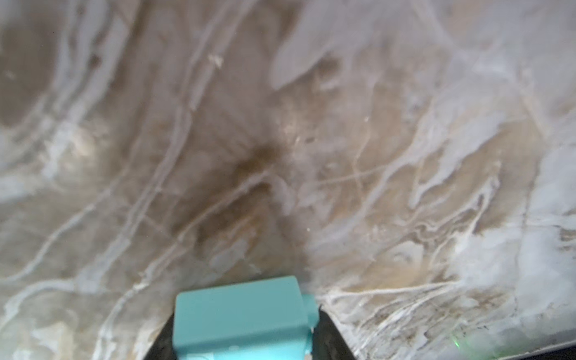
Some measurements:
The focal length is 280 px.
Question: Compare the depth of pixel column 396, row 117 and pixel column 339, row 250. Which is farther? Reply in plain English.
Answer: Pixel column 339, row 250, I'd say.

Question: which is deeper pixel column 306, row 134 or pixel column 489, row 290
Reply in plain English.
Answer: That's pixel column 489, row 290.

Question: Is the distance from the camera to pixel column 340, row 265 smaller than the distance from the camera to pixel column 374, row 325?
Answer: Yes.

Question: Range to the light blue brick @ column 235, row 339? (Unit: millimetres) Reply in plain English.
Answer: I'd estimate 80 mm.

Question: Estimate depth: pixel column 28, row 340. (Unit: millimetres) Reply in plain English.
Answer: The camera is 78 mm from pixel column 28, row 340.

